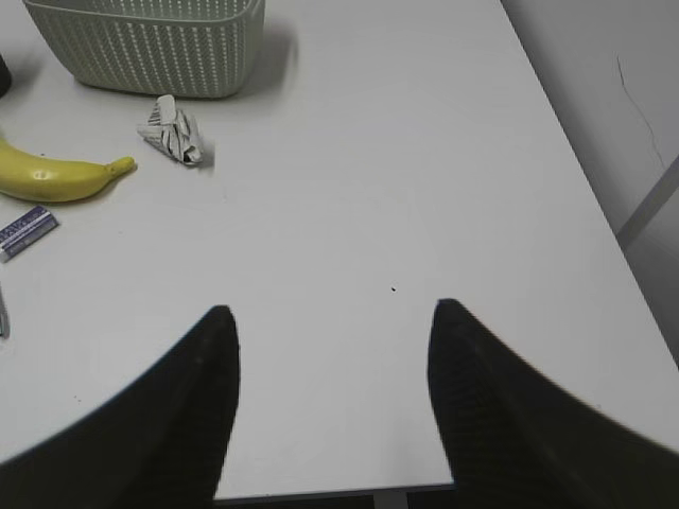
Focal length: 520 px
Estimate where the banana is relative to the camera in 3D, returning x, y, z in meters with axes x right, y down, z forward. (-0.238, -0.044, 0.399)
